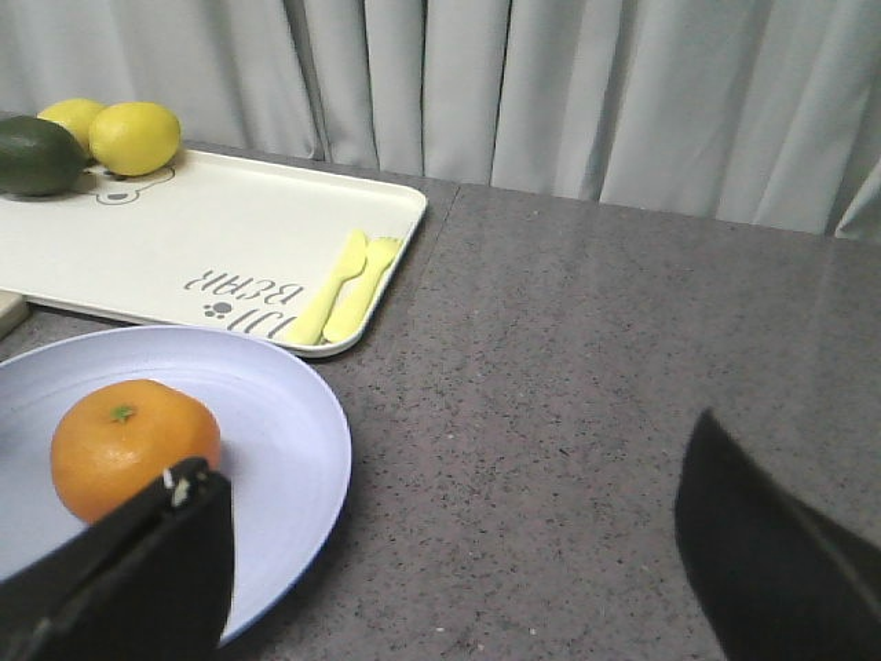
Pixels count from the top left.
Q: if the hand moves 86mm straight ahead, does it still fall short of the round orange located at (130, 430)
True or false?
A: True
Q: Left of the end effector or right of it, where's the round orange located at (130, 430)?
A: Left
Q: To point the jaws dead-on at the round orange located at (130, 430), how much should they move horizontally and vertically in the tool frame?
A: 143mm to the left / 87mm down
